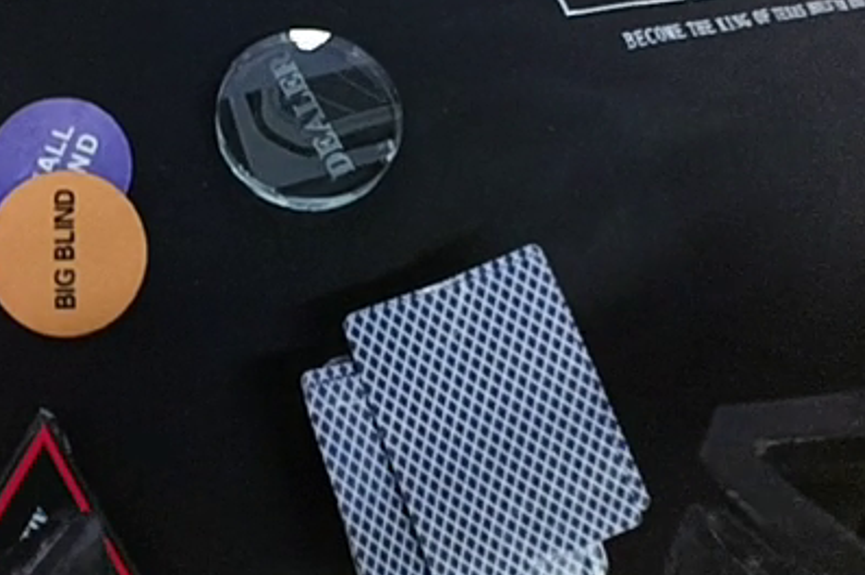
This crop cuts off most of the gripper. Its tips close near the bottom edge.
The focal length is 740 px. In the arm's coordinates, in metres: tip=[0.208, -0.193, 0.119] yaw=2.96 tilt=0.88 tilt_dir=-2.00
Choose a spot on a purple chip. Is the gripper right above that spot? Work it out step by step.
Purple chip: pixel (49, 136)
Where the gripper would land: (277, 513)
Gap right in the picture ~ -0.077 m
Gap up in the picture ~ 0.106 m
Picture right, in the arm's axes = (cos(yaw), sin(yaw)) = (cos(2.96), sin(2.96)) = (-0.984, 0.181)
Picture up, in the arm's axes = (-sin(yaw), cos(yaw)) = (-0.181, -0.984)
Move = gap right * picture right + gap up * picture up = -0.077 * (-0.984, 0.181) + 0.106 * (-0.181, -0.984) = (0.057, -0.118) m
New position = tip + move = (0.208, -0.193) + (0.057, -0.118) = (0.265, -0.311) m
Distance to move = sqrt(0.057**2 + (-0.118)**2) = 0.131 m
Lined up (within 0.02 m)? 0.131 >= 0.02, so no
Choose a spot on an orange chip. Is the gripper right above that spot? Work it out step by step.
Orange chip: pixel (68, 238)
Where the gripper would land: (277, 513)
Gap right in the picture ~ -0.065 m
Gap up in the picture ~ 0.073 m
Picture right, in the arm's axes = (cos(yaw), sin(yaw)) = (cos(2.96), sin(2.96)) = (-0.984, 0.181)
Picture up, in the arm's axes = (-sin(yaw), cos(yaw)) = (-0.181, -0.984)
Move = gap right * picture right + gap up * picture up = -0.065 * (-0.984, 0.181) + 0.073 * (-0.181, -0.984) = (0.051, -0.084) m
New position = tip + move = (0.208, -0.193) + (0.051, -0.084) = (0.259, -0.277) m
Distance to move = sqrt(0.051**2 + (-0.084)**2) = 0.098 m
Lined up (within 0.02 m)? 0.098 >= 0.02, so no
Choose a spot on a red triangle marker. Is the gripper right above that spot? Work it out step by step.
Red triangle marker: pixel (42, 482)
Where the gripper would land: (277, 513)
Gap right in the picture ~ -0.065 m
Gap up in the picture ~ 0.003 m
Picture right, in the arm's axes = (cos(yaw), sin(yaw)) = (cos(2.96), sin(2.96)) = (-0.984, 0.181)
Picture up, in the arm's axes = (-sin(yaw), cos(yaw)) = (-0.181, -0.984)
Move = gap right * picture right + gap up * picture up = -0.065 * (-0.984, 0.181) + 0.003 * (-0.181, -0.984) = (0.063, -0.015) m
New position = tip + move = (0.208, -0.193) + (0.063, -0.015) = (0.271, -0.208) m
Distance to move = sqrt(0.063**2 + (-0.015)**2) = 0.065 m
Lined up (within 0.02 m)? 0.065 >= 0.02, so no
